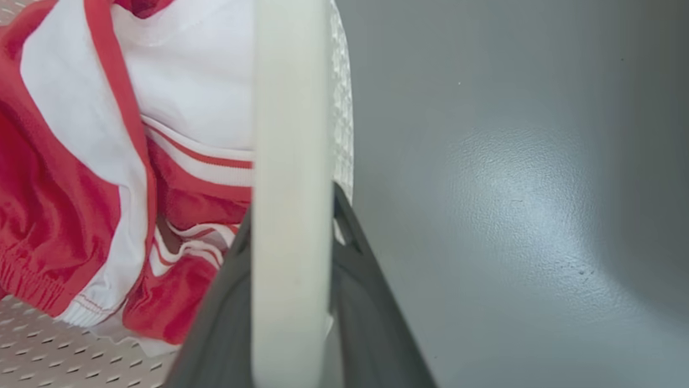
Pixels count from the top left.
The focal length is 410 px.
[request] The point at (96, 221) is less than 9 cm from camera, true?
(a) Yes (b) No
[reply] (b) No
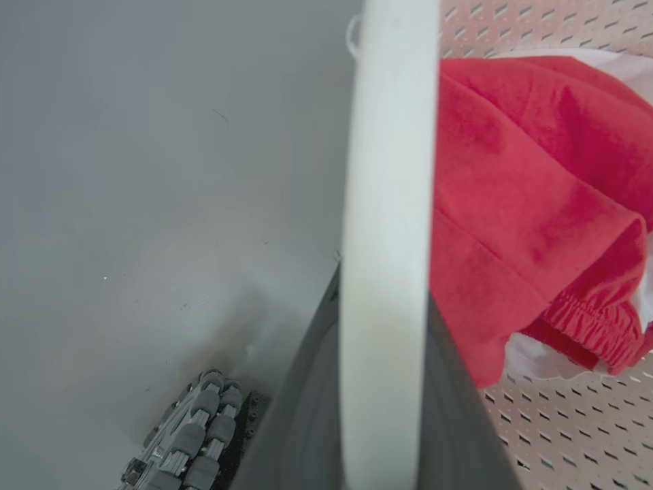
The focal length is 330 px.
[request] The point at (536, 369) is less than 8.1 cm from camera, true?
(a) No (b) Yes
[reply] (a) No
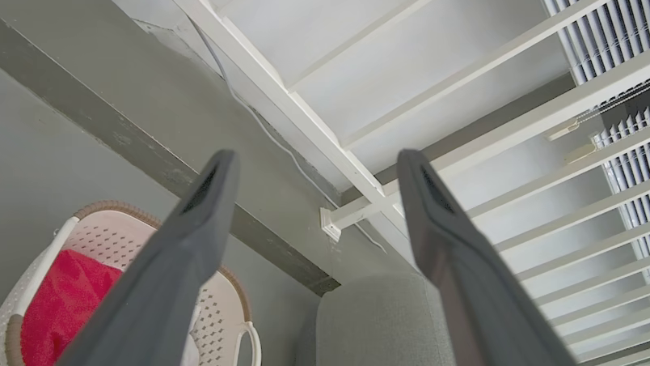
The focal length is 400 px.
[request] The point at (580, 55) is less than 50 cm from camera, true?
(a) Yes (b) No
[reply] (b) No
